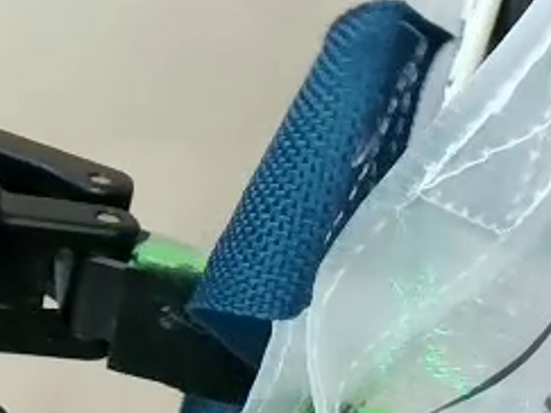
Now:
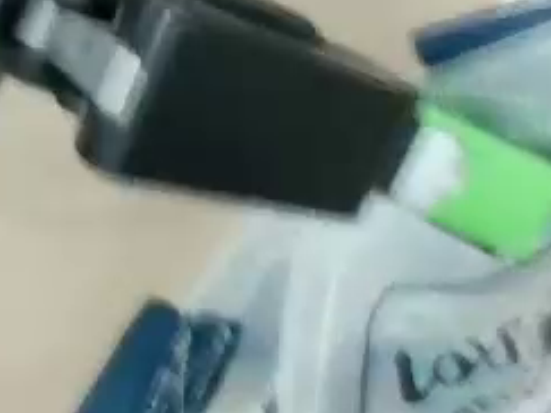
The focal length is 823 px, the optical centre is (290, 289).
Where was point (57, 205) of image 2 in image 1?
hidden
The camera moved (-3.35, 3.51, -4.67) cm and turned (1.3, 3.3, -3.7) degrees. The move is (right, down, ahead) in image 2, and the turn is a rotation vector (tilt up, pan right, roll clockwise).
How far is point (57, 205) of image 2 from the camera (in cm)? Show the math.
In image 1: hidden, so can't triangulate
Depth ≈ 52.7 cm
